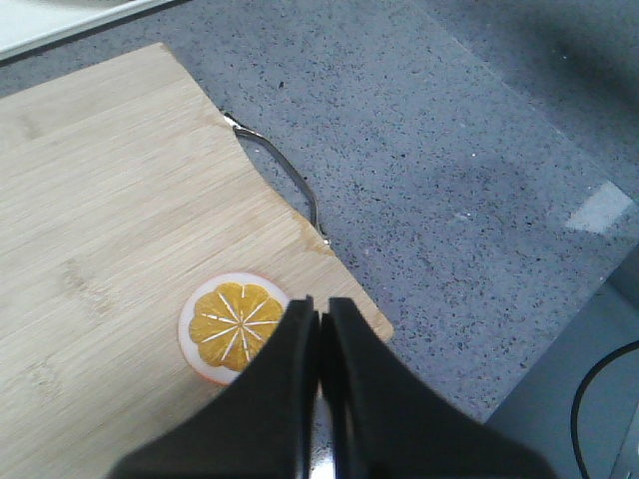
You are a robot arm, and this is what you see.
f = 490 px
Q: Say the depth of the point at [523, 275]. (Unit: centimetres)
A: about 31.3 centimeters
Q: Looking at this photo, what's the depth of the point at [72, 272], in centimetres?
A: about 24.6 centimeters
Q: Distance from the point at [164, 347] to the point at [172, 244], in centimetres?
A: about 5.4 centimeters
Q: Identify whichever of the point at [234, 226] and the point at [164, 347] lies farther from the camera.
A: the point at [234, 226]
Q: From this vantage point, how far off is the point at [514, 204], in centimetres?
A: about 33.9 centimeters
